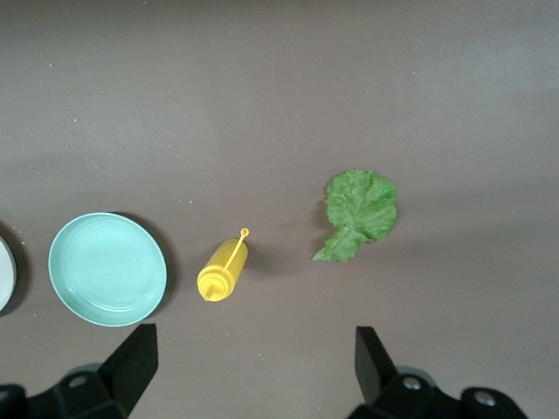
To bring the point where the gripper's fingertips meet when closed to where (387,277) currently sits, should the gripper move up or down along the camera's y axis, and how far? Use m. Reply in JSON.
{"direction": "down", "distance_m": 0.051}

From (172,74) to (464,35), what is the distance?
441 millimetres

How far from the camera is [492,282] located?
55.8 centimetres

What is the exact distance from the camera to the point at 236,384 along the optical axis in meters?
0.610

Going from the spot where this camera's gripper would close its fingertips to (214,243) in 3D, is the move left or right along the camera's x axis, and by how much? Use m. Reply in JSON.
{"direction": "left", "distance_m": 0.101}

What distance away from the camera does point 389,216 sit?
0.531 meters

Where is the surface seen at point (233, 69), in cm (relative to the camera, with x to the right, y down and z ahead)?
(-7.3, -21.6, 51.3)

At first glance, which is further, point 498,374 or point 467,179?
point 498,374

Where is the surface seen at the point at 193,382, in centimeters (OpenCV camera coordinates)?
(-16.1, 31.4, 61.3)

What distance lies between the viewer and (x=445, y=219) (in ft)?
1.781

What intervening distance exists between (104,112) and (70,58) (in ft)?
0.306

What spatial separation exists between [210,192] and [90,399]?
18.23 inches

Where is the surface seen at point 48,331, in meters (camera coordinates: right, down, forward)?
(-0.422, 0.218, 0.606)

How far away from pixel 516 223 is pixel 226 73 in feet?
1.698

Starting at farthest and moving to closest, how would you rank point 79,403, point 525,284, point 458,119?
point 525,284, point 458,119, point 79,403

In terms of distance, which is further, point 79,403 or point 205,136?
point 205,136

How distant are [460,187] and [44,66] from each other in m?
0.682

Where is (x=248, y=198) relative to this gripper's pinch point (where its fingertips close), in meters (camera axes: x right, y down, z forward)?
(-0.043, -0.080, 0.385)

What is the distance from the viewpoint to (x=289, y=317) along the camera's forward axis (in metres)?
0.583

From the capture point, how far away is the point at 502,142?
0.518 meters

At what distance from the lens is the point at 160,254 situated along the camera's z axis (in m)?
0.548

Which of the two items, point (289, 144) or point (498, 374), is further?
point (498, 374)

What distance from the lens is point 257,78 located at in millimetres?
514

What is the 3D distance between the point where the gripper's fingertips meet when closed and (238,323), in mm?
451

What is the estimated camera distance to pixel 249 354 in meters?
0.599

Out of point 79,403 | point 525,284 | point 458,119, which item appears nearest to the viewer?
point 79,403

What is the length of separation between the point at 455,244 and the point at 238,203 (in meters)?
0.361
